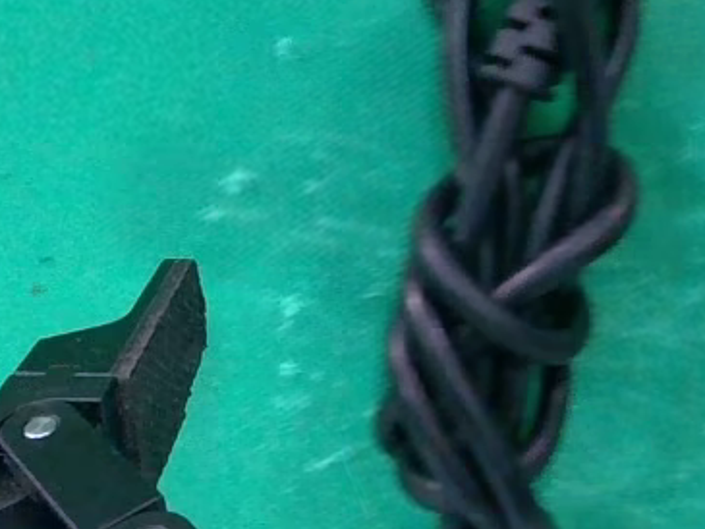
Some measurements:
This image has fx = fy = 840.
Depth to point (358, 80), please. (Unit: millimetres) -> 181
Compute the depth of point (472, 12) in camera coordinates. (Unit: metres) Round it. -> 0.15
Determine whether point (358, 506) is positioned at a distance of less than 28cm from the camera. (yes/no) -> Yes.
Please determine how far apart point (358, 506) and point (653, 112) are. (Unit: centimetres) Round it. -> 11
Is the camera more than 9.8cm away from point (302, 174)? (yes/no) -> Yes.
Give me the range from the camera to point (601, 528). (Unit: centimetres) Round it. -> 19
